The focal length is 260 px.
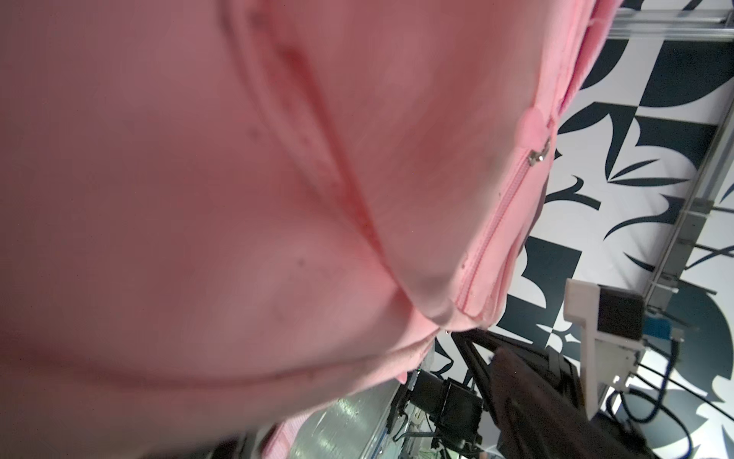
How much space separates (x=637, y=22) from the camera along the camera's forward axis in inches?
21.58

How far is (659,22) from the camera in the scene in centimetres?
53.5

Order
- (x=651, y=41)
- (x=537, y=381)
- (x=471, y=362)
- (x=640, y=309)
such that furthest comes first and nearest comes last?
(x=651, y=41)
(x=471, y=362)
(x=640, y=309)
(x=537, y=381)

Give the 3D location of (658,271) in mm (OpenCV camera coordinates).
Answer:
(645, 103, 575)

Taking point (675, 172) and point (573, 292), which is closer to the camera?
point (573, 292)

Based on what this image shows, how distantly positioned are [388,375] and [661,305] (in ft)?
2.636

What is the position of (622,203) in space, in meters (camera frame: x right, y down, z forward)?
(0.582, -0.041, 0.595)

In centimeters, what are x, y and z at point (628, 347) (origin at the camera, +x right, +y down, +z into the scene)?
(18.4, 8.4, 18.3)

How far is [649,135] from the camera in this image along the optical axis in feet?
1.862

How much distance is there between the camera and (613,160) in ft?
1.955

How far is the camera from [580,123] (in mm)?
616

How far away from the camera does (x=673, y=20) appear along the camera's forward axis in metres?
0.525

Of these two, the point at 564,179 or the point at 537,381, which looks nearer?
the point at 537,381

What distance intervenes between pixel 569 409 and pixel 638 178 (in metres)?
0.770

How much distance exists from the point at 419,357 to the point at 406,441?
1.502ft

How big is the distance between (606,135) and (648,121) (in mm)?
77

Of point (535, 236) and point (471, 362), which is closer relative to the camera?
point (471, 362)

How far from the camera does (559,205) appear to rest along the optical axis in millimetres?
646

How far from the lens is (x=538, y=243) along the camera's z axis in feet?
2.201

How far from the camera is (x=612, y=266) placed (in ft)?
2.003

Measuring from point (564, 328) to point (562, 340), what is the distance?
0.032m

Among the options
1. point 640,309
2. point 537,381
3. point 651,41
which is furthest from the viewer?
point 651,41

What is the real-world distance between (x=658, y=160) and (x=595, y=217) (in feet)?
0.521
